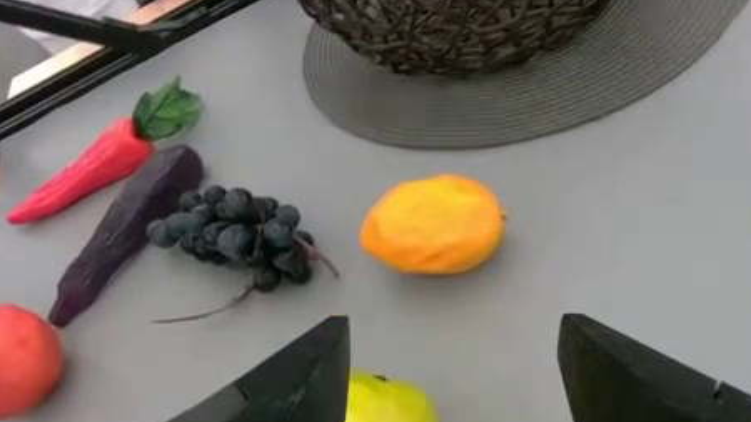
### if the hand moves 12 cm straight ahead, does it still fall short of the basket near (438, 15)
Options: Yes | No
Yes

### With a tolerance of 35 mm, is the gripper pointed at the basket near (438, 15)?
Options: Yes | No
No

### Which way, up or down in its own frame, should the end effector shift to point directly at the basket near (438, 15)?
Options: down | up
up

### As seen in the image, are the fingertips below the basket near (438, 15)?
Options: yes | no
yes

